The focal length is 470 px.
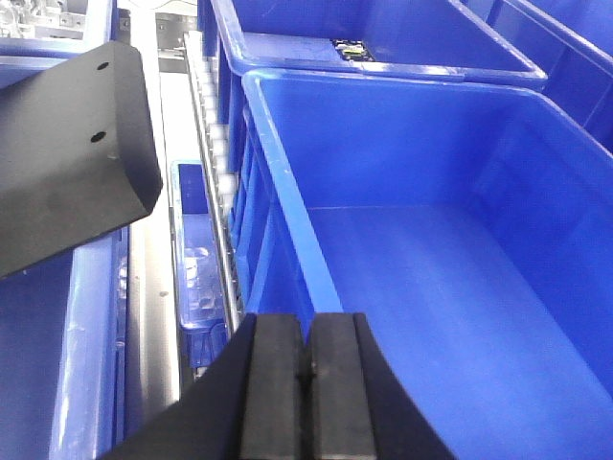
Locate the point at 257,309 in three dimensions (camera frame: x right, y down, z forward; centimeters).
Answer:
(-3.2, 8.4, 39.7)

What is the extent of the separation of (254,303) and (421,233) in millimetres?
248

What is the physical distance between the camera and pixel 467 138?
1.777 ft

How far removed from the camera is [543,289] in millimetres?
510

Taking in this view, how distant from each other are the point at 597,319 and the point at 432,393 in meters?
0.176

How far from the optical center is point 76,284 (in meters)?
0.226

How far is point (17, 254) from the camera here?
0.244 meters

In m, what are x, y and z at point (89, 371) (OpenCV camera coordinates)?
(-0.085, 0.068, 0.197)

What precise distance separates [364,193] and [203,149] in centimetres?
23.8

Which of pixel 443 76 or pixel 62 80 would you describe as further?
pixel 443 76

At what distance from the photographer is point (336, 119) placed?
0.481 meters

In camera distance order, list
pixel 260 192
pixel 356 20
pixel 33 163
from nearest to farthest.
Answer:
1. pixel 33 163
2. pixel 260 192
3. pixel 356 20

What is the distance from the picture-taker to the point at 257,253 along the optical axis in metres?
0.410

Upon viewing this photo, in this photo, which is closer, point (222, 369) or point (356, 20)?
point (222, 369)

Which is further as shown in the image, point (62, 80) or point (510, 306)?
point (510, 306)

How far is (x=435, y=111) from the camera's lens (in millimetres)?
505

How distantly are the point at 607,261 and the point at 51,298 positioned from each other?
18.89 inches

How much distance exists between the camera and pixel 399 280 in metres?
0.499

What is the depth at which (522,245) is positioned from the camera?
0.534m

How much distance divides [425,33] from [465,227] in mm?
341

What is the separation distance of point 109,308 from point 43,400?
0.651 feet

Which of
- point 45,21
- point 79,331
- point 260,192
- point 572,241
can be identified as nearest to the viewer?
point 79,331

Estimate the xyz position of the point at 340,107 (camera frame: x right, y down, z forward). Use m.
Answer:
(0.045, -0.101, 0.473)
